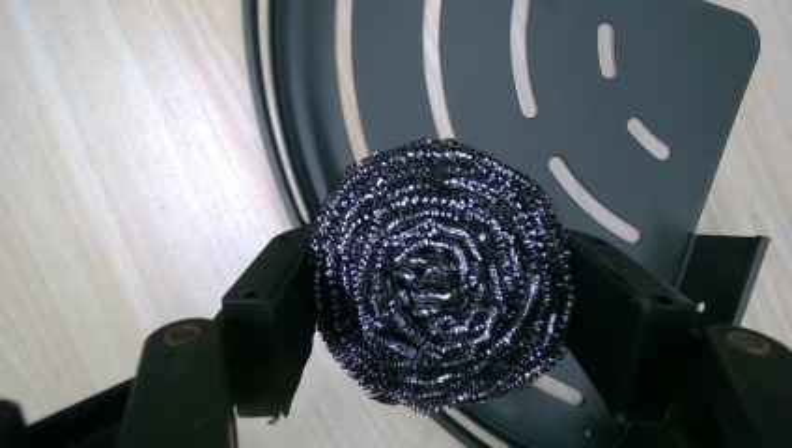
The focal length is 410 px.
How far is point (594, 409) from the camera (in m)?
0.192
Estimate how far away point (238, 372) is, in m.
0.069
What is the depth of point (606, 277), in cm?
7.7
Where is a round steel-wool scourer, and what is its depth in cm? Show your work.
Location: (441, 251)
Edges: (426, 141), (457, 405)
Span in the image = √((457 − 426)² + (405 − 141)²) = 266 px
Real span ≈ 5.5 cm
Distance from the camera = focal length × real span / span in the image = 410 × 5.5 / 266 = 8.5 cm
